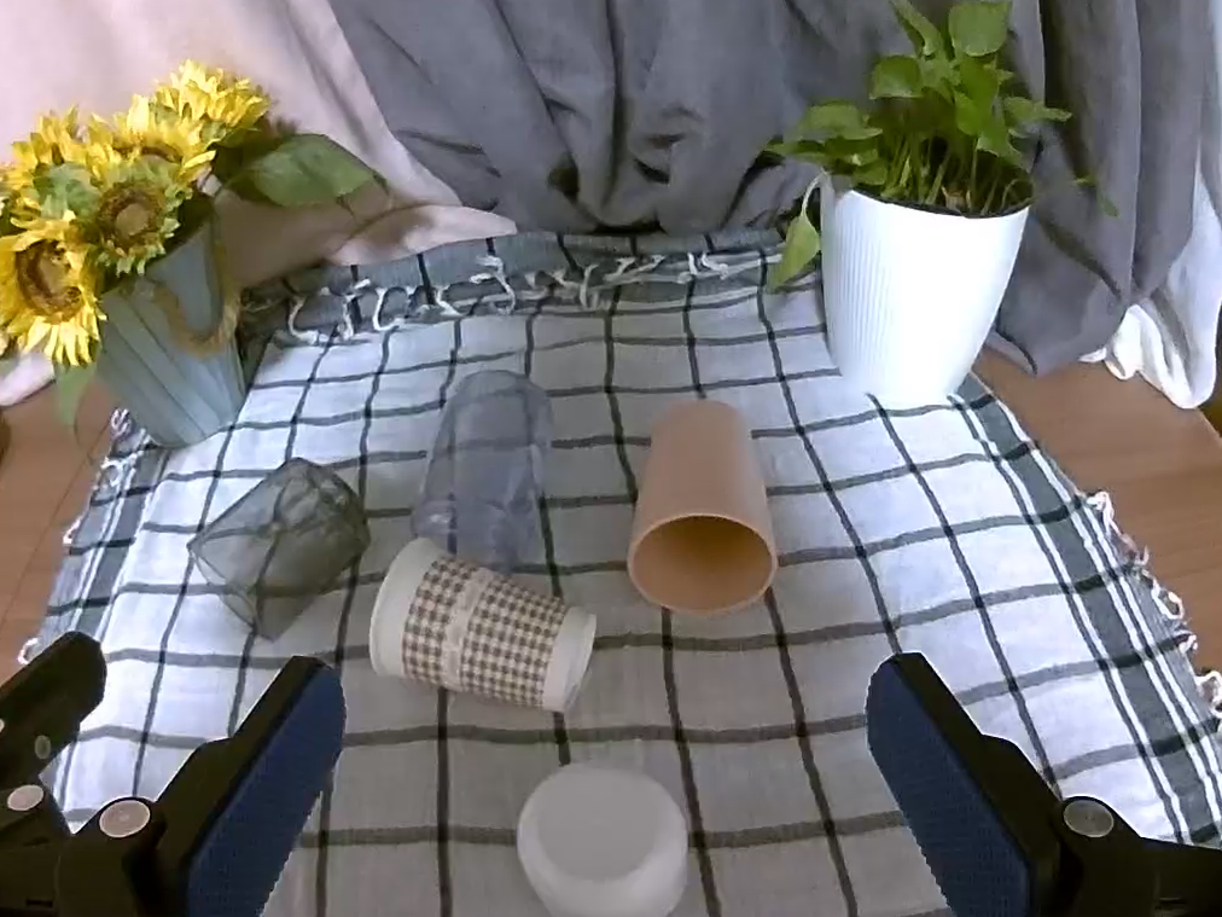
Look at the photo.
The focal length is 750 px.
1. Turned upside down by a half turn, would the image show the smoky grey tumbler at <280, 539> in its right half?
yes
2. Assuming the lens faces south, is the smoky grey tumbler at <280, 539> west or east of the short white cup at <603, 847>?
east
3. Going from the bottom of the image toward the top, which do you get to later: the short white cup at <603, 847> or the tan cup at <703, 512>?
the tan cup
